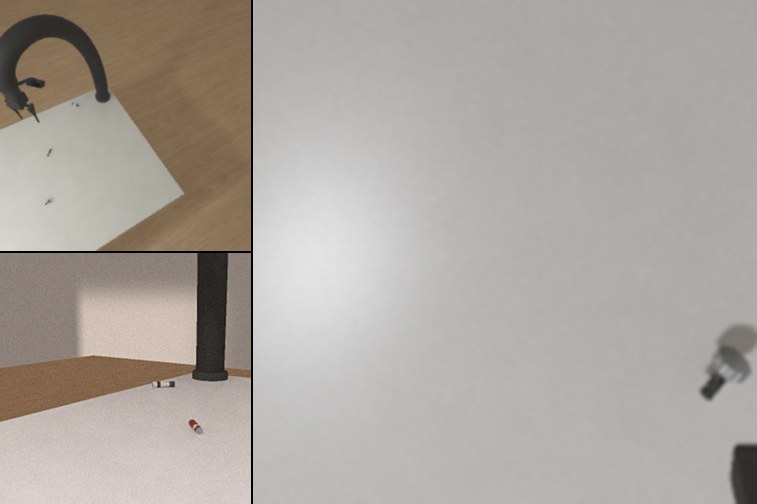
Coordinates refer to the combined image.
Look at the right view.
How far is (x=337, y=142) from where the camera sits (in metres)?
0.451

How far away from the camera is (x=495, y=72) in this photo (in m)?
0.431

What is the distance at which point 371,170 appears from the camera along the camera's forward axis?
45.9cm

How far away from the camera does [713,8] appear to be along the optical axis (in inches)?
16.29

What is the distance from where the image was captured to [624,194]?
1.528 feet
